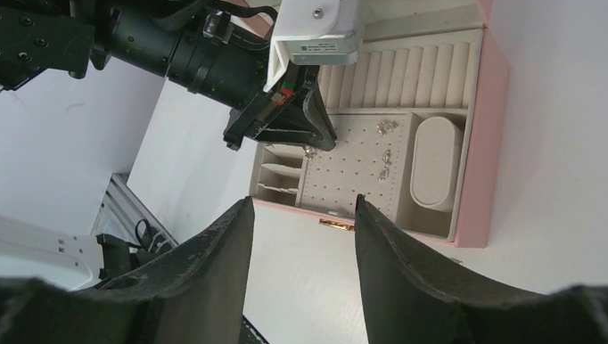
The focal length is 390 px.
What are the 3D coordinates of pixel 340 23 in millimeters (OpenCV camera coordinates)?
(20, -79, 201)

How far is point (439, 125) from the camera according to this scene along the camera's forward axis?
0.295 meters

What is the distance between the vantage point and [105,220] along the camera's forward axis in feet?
2.639

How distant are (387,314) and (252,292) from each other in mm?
445

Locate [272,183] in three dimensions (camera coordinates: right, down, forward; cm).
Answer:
(-3.4, 1.2, 41.6)

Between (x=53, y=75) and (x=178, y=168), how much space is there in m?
0.283

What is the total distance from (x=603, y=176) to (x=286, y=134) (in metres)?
0.253

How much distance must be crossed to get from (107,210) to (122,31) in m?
0.666

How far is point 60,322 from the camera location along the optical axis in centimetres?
3.8

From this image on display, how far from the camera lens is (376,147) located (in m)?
0.340

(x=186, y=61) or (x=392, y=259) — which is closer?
(x=392, y=259)

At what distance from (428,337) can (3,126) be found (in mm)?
814

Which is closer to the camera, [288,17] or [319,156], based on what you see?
[288,17]

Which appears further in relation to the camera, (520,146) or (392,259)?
(520,146)

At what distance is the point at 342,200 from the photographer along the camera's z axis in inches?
13.91

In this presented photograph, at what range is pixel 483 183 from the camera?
12.37 inches

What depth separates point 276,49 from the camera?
213mm

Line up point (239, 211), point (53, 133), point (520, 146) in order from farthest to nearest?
point (53, 133)
point (520, 146)
point (239, 211)

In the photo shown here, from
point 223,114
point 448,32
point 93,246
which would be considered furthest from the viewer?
point 223,114

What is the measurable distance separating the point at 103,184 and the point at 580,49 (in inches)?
33.24

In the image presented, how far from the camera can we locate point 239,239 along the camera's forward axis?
0.116 m

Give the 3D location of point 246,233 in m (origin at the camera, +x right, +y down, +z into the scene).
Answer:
(-0.019, 0.020, 0.129)

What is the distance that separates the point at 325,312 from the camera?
0.434 metres
